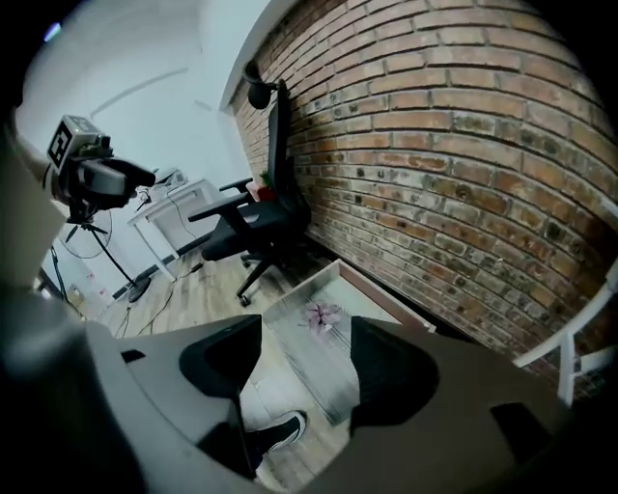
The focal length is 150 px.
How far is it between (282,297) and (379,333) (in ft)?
1.177

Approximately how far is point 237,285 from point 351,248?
0.866 m

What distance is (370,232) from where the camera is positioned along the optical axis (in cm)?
63.7

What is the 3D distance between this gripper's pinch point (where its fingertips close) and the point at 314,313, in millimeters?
247

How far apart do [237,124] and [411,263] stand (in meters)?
2.000

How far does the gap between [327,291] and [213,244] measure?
0.530 m

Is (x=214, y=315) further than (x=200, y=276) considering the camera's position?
No

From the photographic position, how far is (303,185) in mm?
882

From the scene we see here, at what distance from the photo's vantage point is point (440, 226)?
1.203ft

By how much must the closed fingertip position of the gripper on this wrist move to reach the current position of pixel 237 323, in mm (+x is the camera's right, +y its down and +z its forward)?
(-30, -12, -40)

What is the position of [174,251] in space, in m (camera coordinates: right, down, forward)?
(-1.704, 0.066, 1.478)

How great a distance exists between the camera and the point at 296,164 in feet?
2.705

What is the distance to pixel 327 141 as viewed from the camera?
0.559 meters

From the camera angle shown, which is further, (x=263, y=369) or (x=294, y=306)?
(x=263, y=369)

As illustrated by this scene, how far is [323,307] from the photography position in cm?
33.9

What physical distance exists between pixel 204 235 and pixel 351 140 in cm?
193.9

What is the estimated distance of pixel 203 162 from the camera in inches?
49.35

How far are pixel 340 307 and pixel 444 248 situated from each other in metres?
0.397

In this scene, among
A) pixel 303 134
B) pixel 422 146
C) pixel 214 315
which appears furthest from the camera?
pixel 214 315

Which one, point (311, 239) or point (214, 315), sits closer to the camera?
point (214, 315)

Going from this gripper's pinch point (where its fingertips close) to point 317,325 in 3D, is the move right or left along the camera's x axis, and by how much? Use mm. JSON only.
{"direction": "right", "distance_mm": 27}

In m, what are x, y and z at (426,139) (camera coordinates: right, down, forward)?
(0.322, -0.292, 0.282)

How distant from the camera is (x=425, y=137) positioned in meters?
0.281

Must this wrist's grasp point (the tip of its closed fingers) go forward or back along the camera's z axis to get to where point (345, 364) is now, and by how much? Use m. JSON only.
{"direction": "forward", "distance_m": 0.171}

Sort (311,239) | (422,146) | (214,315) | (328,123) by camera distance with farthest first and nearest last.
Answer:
(311,239), (214,315), (328,123), (422,146)

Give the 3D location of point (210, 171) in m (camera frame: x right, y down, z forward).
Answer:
(-1.081, -0.824, 1.330)

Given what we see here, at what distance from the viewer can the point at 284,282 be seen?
97.2 centimetres
